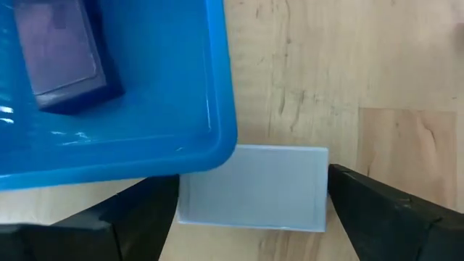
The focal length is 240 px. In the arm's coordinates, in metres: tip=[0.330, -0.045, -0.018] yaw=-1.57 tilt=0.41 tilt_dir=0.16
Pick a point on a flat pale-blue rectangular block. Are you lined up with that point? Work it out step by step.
Flat pale-blue rectangular block: at (251, 188)
Spot straight below the gripper: (255, 173)
Offset right in the image ≈ -0.002 m
Offset up in the image ≈ -0.005 m
Image right, in the arm's axes = (cos(yaw), sin(yaw)) = (cos(-1.57), sin(-1.57)) = (0.001, -1.000)
Image up, in the arm's axes = (-sin(yaw), cos(yaw)) = (1.000, 0.001)
Move = offset right × image right + offset up × image up = -0.002 × (0.001, -1.000) + (-0.005) × (1.000, 0.001) = (-0.005, 0.002) m
Goal = tip + move = (0.330, -0.045) + (-0.005, 0.002) = (0.325, -0.043) m
Length of the move = √((-0.005)² + 0.002²) = 0.005 m
Lined up (within 0.02 m)? 0.005 < 0.02, so yes
